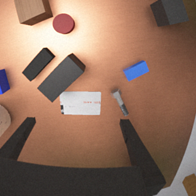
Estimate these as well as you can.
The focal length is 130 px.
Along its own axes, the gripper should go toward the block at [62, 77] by 3 centimeters left and 1 centimeter up.
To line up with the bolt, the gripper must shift right.
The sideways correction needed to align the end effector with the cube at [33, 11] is 8 centimeters left.
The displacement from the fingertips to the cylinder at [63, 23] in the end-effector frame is 3 centimeters left, 9 centimeters up and 14 centimeters forward.
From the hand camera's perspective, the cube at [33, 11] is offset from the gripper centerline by 12 centimeters up.
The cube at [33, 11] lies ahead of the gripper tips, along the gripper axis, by 12 centimeters.
